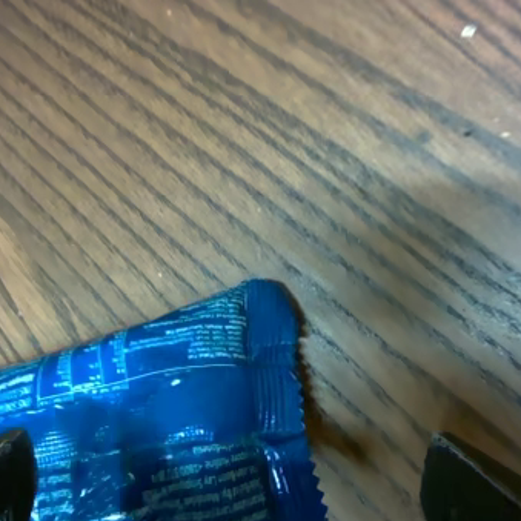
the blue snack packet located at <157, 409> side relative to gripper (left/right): left
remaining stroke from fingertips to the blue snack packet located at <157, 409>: 0.5 inches
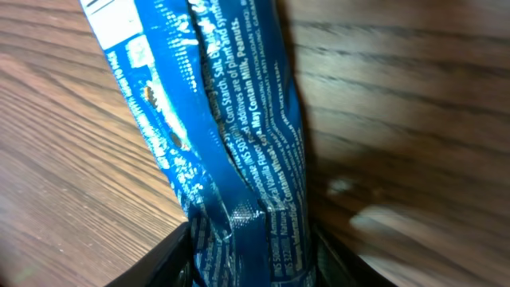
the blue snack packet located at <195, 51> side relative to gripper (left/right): left
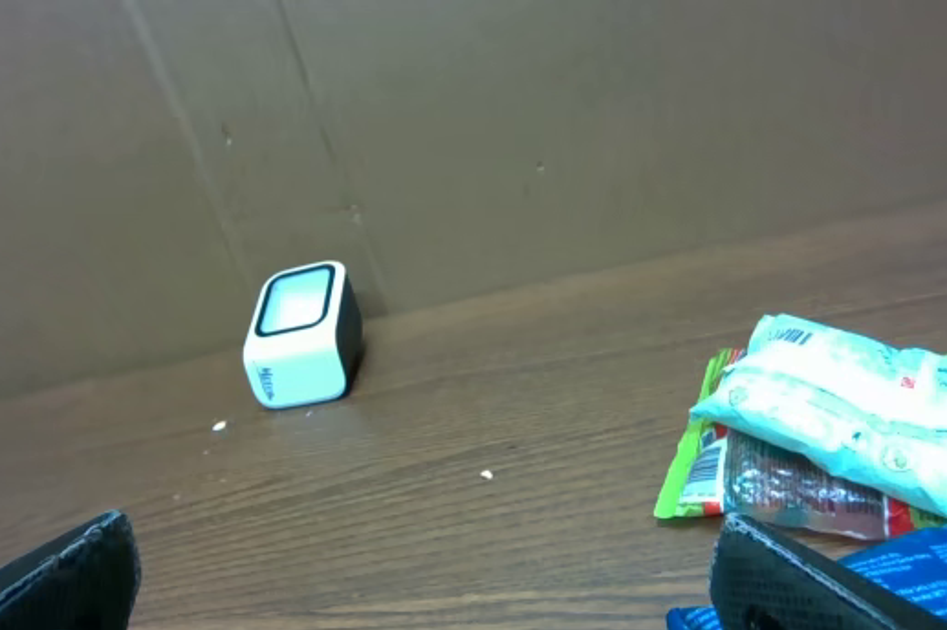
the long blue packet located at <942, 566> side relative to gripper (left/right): right
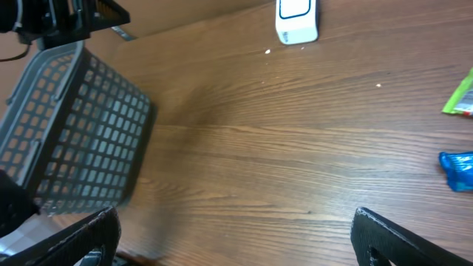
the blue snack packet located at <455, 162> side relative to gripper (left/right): right
